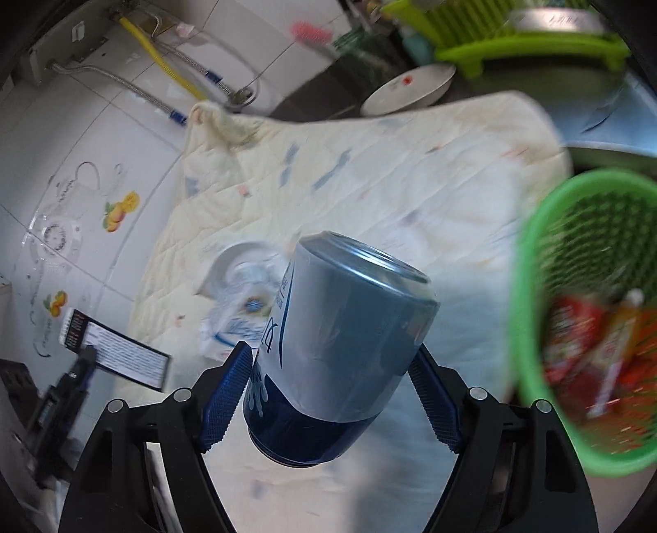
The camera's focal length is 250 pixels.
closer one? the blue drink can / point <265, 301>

The blue drink can

